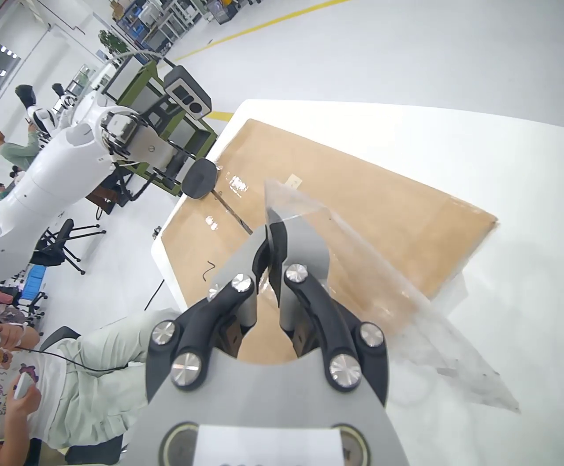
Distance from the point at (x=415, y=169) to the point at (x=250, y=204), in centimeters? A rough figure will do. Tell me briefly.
They're about 27 centimetres apart.
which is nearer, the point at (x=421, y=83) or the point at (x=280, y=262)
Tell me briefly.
That's the point at (x=280, y=262).
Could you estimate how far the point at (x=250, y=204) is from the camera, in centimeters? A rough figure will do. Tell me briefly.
Close to 25 centimetres.
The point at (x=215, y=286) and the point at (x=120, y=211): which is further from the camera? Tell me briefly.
The point at (x=120, y=211), by depth.
